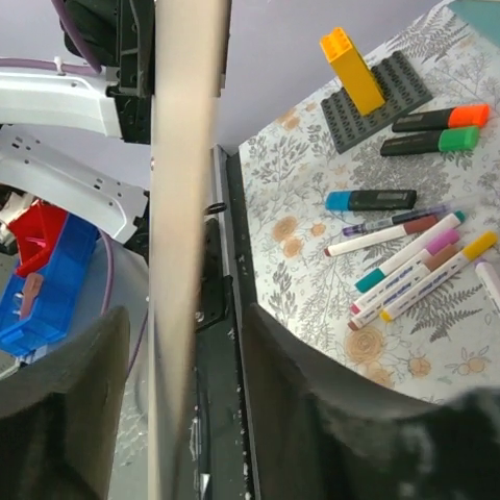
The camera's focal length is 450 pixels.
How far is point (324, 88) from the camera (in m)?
0.724
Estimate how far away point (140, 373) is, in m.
0.655
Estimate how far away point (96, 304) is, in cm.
86.1
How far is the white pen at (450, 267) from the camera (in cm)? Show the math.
Physical size ≈ 12.2 cm
Endpoints: (383, 318), (495, 234)
Size in pixels = √((495 − 383)² + (318 − 234)²) = 140 px
Depth = focal length × physical size / size in pixels = 450 × 12.2 / 140 = 39.2 cm
